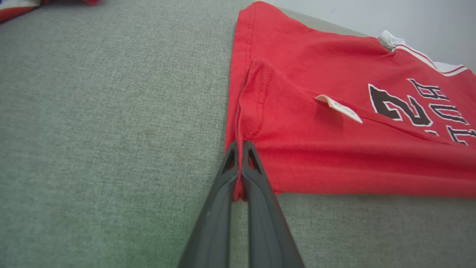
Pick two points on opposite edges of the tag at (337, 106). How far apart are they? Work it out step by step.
Real span ≈ 3.6 cm
Endpoints: (317, 96), (360, 118)
Apparent span = √((360 − 317)² + (118 − 96)²) = 48 px
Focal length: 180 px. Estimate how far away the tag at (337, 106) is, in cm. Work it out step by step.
Distance = focal length × real span ÷ apparent span = 180 × 3.6 ÷ 48 = 13.5 cm
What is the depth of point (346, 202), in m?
0.121
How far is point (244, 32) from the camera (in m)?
0.182
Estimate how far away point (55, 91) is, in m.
0.116
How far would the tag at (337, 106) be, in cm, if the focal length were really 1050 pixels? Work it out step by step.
Distance = focal length × real span ÷ apparent span = 1050 × 3.6 ÷ 48 = 78.8 cm
